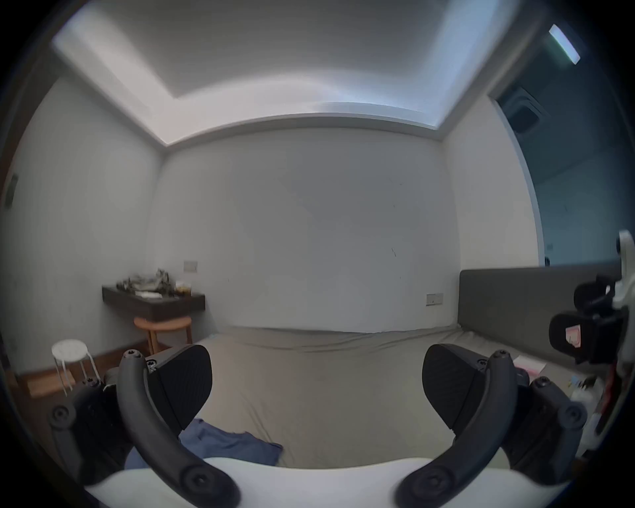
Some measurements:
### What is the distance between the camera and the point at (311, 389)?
66 cm.

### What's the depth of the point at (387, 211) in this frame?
147 cm.

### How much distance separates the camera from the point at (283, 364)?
87 cm.

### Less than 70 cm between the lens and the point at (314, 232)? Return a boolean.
False

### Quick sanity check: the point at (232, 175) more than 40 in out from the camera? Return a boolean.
True

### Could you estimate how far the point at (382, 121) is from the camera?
141 cm.

